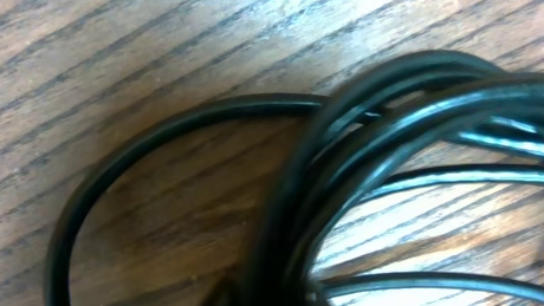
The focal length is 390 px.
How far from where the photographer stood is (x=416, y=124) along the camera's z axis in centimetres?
8.6

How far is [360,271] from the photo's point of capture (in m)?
0.101

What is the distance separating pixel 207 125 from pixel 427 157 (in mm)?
55

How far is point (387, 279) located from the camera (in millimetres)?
100

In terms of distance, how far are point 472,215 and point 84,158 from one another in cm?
9.9

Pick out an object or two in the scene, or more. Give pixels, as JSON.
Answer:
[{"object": "cables", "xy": [451, 174]}]

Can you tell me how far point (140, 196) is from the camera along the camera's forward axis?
9.2 centimetres

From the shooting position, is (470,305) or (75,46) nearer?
(75,46)

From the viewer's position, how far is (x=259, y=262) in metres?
0.090

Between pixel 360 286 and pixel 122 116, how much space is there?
0.073m

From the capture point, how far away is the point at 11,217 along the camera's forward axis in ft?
0.295

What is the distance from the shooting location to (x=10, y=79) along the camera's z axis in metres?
0.085

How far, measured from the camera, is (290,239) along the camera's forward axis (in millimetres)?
91

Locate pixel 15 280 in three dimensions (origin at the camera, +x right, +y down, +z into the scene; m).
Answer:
(-0.063, 0.031, 0.093)

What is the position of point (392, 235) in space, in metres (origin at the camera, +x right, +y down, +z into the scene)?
(0.031, 0.022, 0.100)

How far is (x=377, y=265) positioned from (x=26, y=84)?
0.312 ft
